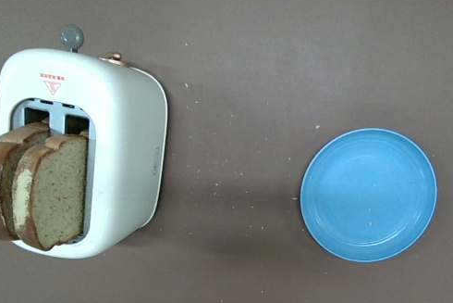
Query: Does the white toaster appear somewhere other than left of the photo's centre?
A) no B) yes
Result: A) no
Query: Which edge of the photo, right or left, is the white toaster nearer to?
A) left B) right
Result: A) left
